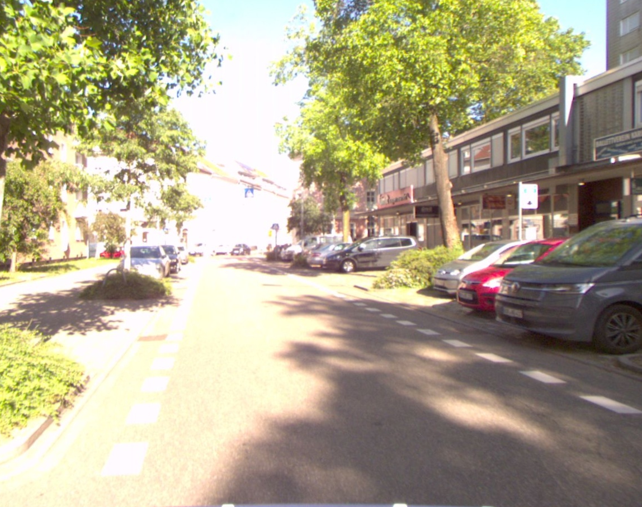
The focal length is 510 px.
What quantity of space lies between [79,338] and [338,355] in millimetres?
4652

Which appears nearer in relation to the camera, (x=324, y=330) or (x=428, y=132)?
(x=324, y=330)

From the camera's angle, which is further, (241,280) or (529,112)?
(529,112)

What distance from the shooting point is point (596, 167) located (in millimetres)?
20897

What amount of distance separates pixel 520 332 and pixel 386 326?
2.81m

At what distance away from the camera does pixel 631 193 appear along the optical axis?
1716 cm

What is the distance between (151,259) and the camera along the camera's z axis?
1866cm

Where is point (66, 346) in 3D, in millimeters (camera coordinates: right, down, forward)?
(-4221, 1546, 7756)

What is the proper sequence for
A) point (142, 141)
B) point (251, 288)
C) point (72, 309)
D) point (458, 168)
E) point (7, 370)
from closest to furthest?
point (7, 370), point (72, 309), point (142, 141), point (251, 288), point (458, 168)

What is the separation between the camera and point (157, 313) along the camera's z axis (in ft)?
38.8

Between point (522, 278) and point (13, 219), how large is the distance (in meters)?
20.3

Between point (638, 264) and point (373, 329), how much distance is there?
4223 mm

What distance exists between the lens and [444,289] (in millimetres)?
14010

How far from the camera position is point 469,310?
11.0 metres

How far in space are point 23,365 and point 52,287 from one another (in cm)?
1385

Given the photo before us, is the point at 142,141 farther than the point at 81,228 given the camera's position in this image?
No

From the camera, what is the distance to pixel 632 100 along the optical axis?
19.3 meters

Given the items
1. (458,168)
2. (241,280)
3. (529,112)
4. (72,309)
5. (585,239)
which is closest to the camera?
(585,239)

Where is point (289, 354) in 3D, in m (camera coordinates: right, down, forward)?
(-0.55, 1.51, 7.63)

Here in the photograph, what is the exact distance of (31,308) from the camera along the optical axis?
11.9 metres

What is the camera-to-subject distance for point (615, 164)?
1754 centimetres

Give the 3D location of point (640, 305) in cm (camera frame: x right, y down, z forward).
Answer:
(400, 68, 752)

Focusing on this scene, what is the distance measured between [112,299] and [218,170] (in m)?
67.2
